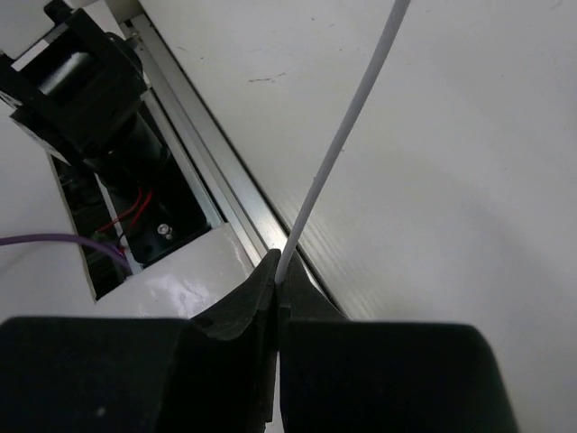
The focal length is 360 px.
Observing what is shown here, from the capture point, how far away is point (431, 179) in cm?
30.8

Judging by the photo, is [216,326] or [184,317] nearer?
[216,326]

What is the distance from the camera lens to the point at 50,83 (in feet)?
0.69

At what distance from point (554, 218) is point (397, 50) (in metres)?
0.23

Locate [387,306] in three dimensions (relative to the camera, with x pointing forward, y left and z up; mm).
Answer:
(267, -69, -70)

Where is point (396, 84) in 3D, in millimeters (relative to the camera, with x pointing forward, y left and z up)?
(358, -102, 132)

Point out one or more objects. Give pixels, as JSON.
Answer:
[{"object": "cable", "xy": [338, 149]}]

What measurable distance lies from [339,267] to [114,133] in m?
0.20

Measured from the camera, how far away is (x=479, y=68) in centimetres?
35.5

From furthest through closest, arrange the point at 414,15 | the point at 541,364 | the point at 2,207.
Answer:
1. the point at 414,15
2. the point at 2,207
3. the point at 541,364

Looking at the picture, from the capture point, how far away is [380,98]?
0.35 m

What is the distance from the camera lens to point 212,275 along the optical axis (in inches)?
11.38

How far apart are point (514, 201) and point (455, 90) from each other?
0.13m

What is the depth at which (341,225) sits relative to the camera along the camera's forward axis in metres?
0.30

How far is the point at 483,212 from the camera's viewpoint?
11.39 inches

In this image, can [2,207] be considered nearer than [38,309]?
No

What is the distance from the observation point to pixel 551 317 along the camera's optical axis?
25.0 centimetres

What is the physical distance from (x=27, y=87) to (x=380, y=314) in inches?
10.71
